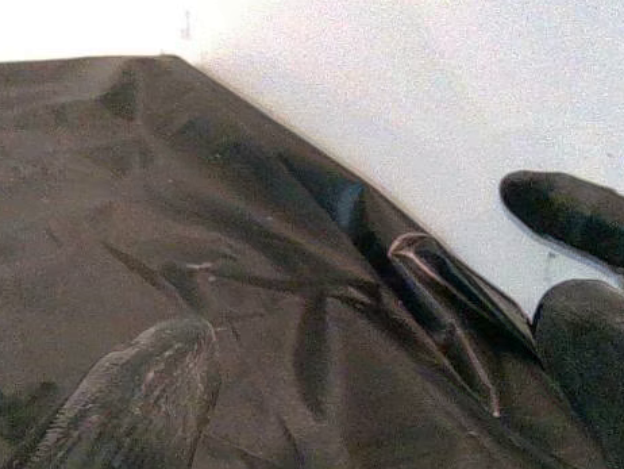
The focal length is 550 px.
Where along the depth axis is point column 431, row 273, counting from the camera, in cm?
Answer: 27.0 cm
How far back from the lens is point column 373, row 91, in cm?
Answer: 32.1 cm
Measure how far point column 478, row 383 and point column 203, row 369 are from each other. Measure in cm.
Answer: 15.9 cm
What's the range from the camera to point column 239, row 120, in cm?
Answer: 38.5 cm
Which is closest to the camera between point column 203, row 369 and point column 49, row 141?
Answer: point column 203, row 369
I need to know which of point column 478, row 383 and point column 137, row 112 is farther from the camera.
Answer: point column 137, row 112
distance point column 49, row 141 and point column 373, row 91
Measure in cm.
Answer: 19.4 cm
